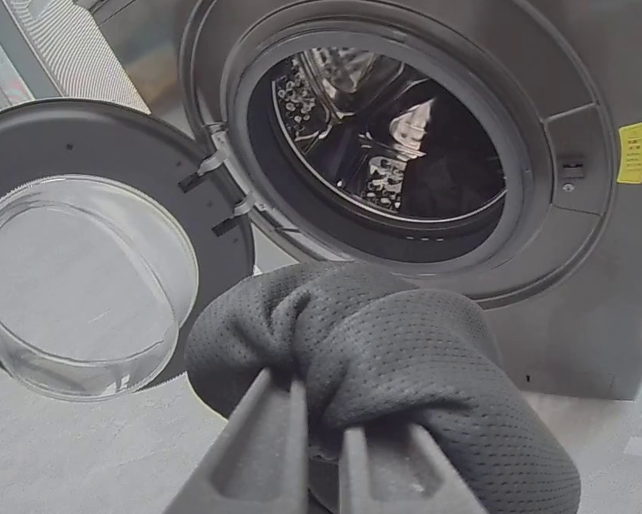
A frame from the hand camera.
The picture puts point 591,456 at a depth of 0.524 m.
Looking through the camera, point 522,277 is about 0.414 m away.
Point 517,132 sits 0.284 m from the camera.
The estimated depth of point 528,62 from the camera is 0.234 m.
The range from the camera to point 379,92 is 0.663 m.
The distance from the camera to point 463,286 is 0.472 m.
